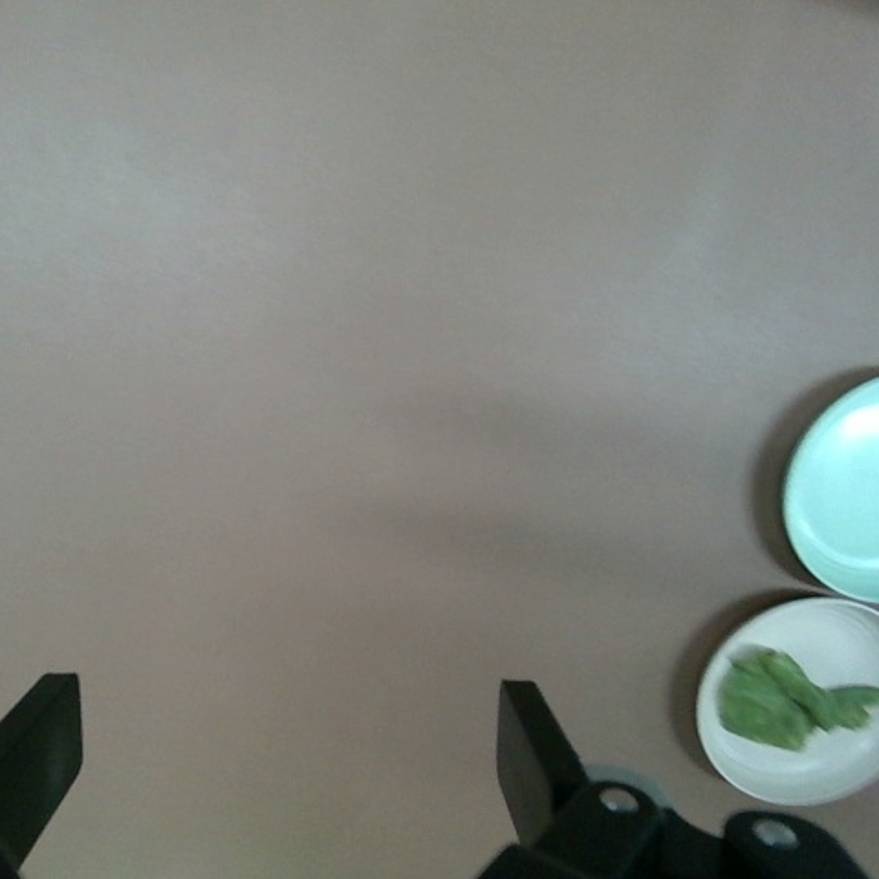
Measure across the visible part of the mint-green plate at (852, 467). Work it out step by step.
Real size ≈ 17.6 cm
Opposite edges: (849, 392), (849, 596)
Size in pixels = 596 − 392 = 204 px
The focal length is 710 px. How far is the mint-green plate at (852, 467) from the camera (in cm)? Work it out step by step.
Depth = focal length × real size ÷ size in pixels = 710 × 17.6 ÷ 204 = 61.3 cm
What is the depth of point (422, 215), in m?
0.554
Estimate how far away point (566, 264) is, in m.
0.564
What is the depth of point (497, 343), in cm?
57.5
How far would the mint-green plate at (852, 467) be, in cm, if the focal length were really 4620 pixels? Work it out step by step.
Depth = focal length × real size ÷ size in pixels = 4620 × 17.6 ÷ 204 = 398.6 cm
